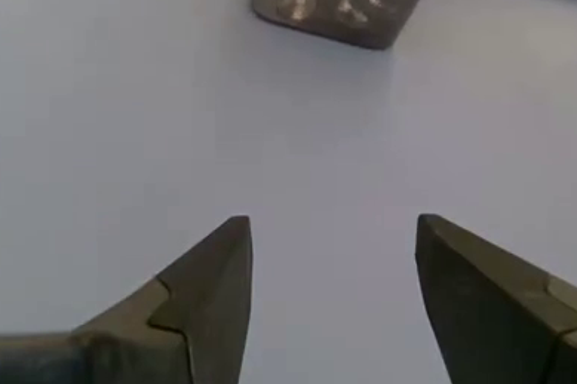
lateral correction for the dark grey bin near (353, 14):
right
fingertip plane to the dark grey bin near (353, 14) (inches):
11.1
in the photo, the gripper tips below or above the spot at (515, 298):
above
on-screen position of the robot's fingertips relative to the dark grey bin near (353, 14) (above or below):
below
